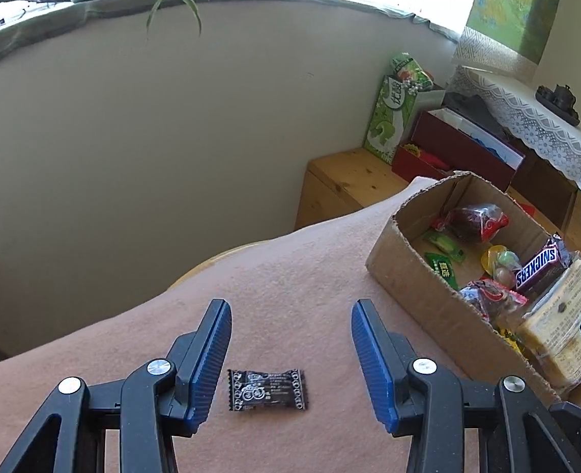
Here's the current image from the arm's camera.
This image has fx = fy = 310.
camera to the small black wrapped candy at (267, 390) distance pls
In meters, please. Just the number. 0.182
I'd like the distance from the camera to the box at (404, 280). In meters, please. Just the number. 0.225
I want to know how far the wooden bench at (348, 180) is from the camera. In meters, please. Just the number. 0.801
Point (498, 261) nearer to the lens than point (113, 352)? No.
